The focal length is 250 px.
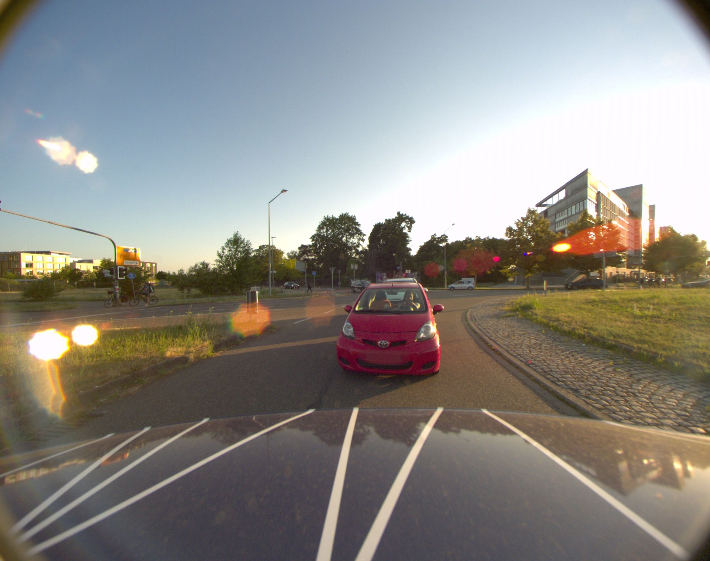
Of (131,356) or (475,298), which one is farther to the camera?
(475,298)

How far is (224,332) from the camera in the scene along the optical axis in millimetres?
7201

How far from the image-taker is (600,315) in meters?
8.27

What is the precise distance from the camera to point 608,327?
649 centimetres

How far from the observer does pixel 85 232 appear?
16.8m

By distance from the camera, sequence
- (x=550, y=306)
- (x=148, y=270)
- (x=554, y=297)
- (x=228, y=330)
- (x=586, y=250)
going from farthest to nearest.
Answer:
(x=586, y=250) > (x=148, y=270) > (x=554, y=297) > (x=550, y=306) > (x=228, y=330)

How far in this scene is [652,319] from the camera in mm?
7136

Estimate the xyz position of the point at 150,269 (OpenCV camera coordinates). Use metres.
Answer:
(-22.39, -1.47, 27.15)

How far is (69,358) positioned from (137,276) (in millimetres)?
26114

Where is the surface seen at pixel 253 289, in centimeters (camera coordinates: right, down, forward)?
(-1298, 82, 3133)

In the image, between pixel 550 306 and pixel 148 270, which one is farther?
pixel 148 270

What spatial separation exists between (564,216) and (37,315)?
10747 cm

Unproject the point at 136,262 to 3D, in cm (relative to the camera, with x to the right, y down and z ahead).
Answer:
(-1778, -167, 2016)

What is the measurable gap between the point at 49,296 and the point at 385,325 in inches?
1530

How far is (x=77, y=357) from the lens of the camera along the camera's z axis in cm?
506

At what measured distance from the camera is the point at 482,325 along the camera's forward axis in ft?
27.0

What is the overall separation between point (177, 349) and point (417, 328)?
17.4 ft

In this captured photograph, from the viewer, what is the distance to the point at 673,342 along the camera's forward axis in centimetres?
494

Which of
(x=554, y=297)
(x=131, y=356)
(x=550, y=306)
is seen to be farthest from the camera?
(x=554, y=297)

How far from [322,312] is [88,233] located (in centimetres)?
1772

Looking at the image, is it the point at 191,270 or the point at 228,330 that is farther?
the point at 191,270

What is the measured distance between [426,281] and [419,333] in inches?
2169

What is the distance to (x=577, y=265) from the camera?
4151 centimetres
